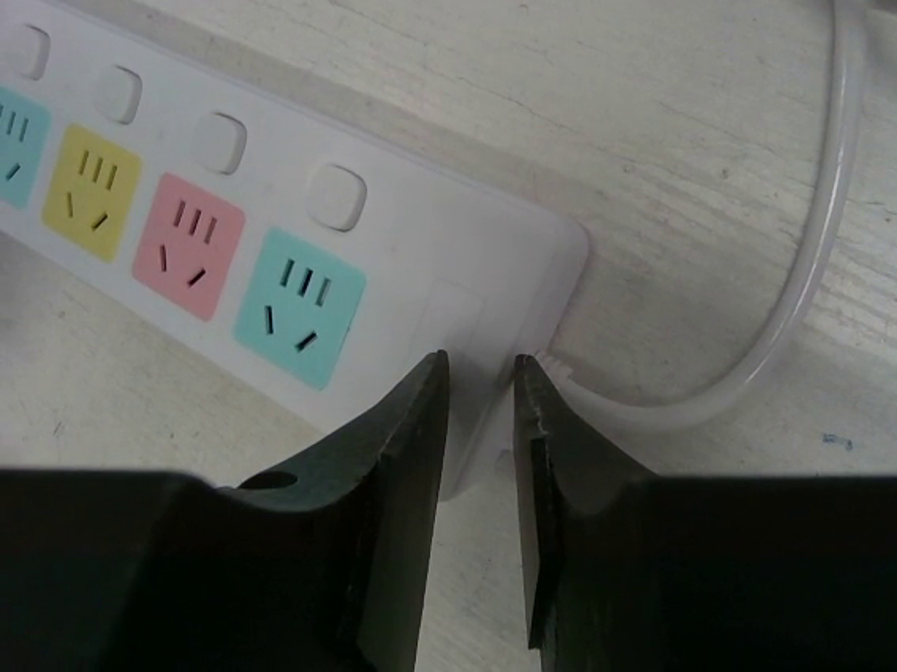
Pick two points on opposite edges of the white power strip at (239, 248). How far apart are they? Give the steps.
Real span ≈ 7.5 cm
Endpoints: (196, 350), (298, 109)
Span in pixels = sqrt((298 - 196)^2 + (350 - 109)^2) = 262 px
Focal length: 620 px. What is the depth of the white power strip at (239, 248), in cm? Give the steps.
Distance from the camera = focal length * real span / span in pixels = 620 * 7.5 / 262 = 17.7 cm
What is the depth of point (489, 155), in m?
0.178
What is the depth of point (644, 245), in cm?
16.5
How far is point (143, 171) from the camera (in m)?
0.181
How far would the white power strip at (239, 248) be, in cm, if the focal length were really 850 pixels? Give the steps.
Distance from the camera = focal length * real span / span in pixels = 850 * 7.5 / 262 = 24.3 cm
